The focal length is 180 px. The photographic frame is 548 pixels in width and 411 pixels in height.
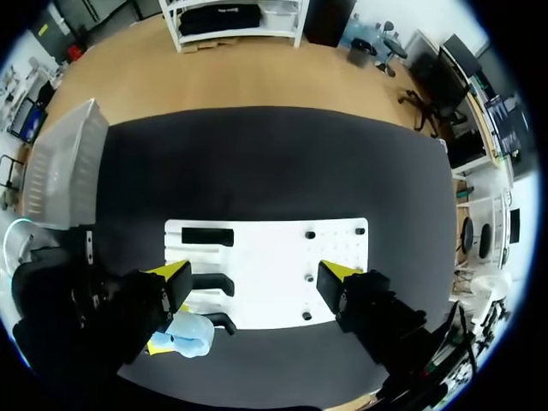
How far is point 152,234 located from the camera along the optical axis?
22.8 cm

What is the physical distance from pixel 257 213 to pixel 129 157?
0.24 m

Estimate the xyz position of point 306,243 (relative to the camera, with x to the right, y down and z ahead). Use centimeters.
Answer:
(5.9, 5.9, 23.3)

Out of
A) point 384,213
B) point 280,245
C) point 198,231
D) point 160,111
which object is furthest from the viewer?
point 160,111

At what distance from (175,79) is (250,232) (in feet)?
5.04

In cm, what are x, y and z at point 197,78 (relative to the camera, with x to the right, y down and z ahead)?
(-50.8, -95.4, 112.4)

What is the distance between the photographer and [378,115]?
1136mm

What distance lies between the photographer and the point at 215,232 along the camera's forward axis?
206mm

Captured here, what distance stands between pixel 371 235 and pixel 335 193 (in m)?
0.09

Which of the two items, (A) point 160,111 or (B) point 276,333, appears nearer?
(B) point 276,333

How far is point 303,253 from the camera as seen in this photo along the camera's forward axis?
23.1 centimetres

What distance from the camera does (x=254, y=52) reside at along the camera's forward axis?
3.917ft

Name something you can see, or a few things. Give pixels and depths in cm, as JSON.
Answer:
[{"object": "board", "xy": [275, 256], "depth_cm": 22.8}, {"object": "case", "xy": [185, 335], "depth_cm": 8.5}]

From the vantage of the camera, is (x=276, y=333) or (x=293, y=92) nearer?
(x=276, y=333)

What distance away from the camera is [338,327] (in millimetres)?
218

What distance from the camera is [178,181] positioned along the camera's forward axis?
0.24 metres

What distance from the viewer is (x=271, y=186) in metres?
0.25

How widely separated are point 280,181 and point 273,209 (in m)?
0.04
